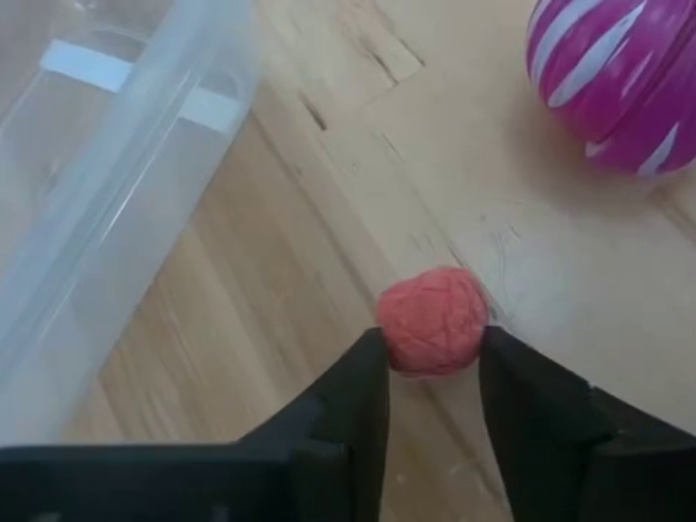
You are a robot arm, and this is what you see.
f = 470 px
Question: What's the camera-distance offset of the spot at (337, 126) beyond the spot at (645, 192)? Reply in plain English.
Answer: Roughly 1.1 inches.

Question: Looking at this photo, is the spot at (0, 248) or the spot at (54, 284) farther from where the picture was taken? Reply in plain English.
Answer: Probably the spot at (0, 248).

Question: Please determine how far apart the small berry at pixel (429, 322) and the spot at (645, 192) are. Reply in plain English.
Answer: They're about 2.9 inches apart.

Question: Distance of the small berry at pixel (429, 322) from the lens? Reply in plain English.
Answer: About 3.8 inches from the camera.

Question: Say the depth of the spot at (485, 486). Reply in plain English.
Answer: 4.3 inches or so.

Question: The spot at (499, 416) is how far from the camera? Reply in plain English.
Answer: About 3.4 inches.

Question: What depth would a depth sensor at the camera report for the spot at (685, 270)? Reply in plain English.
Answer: Close to 4.4 inches.

